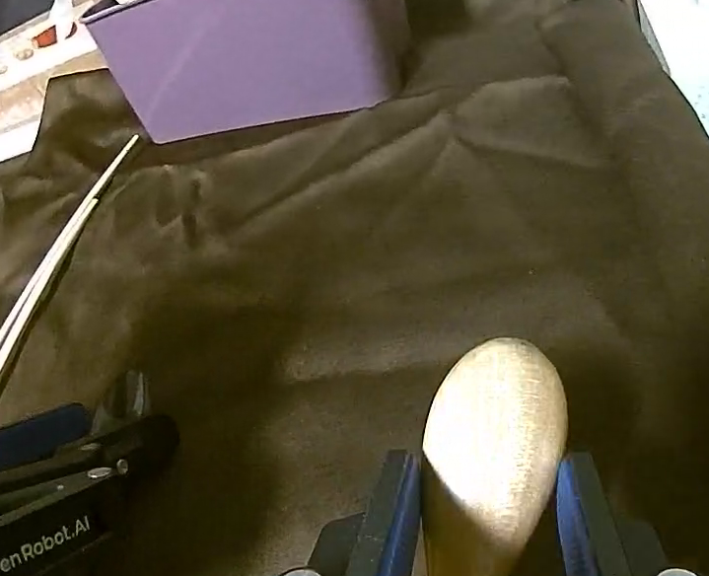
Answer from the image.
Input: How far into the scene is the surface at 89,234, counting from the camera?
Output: 34 cm.
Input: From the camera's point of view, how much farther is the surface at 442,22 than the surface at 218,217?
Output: 6 cm.
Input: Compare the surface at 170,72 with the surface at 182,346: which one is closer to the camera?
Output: The surface at 182,346.
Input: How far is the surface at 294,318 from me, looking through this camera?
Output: 24 cm.
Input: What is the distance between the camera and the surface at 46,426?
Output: 21 cm.
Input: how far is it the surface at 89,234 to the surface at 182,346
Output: 13 cm.
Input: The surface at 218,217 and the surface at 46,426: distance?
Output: 14 cm.
